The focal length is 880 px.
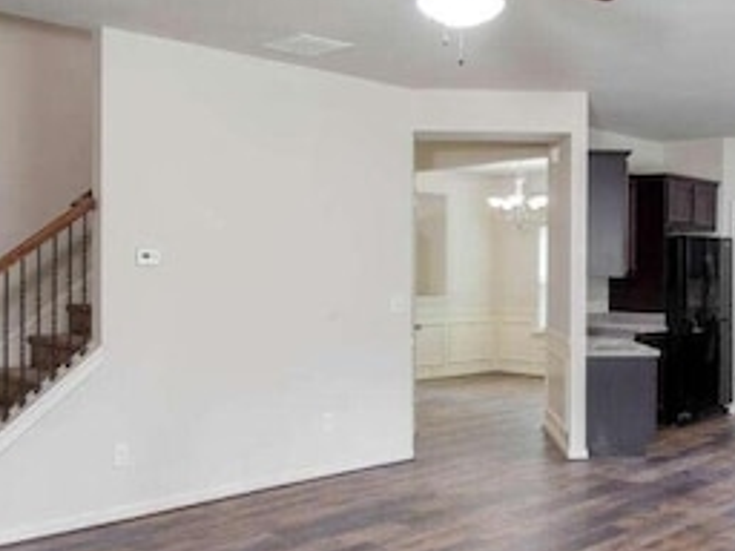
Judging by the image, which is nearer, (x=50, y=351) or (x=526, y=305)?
(x=50, y=351)

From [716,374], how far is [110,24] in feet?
19.2

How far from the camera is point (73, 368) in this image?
479 centimetres

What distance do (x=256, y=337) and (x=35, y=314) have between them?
1.43 metres

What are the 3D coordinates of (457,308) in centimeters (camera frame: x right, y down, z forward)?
(117, 42, 1107)

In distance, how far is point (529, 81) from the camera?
19.3ft

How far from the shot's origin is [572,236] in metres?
6.16

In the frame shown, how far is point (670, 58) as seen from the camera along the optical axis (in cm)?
518

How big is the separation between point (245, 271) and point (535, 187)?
5.93m

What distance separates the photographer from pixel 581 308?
6.21m

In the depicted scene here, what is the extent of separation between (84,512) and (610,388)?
355 centimetres

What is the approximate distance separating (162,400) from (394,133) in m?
2.38

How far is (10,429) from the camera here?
4583 mm

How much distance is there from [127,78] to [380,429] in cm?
277

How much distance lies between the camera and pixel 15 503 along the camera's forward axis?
4594 mm

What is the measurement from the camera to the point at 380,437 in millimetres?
6080

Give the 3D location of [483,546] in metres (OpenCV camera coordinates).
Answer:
(0.58, 1.32, 4.24)

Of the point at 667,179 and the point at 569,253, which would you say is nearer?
the point at 569,253

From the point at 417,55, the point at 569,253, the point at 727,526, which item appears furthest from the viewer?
the point at 569,253

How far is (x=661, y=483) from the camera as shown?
5.36 meters

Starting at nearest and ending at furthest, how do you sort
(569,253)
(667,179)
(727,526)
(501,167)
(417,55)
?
1. (727,526)
2. (417,55)
3. (569,253)
4. (667,179)
5. (501,167)

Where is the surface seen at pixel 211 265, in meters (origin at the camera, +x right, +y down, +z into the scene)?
(-0.89, -0.06, 5.28)
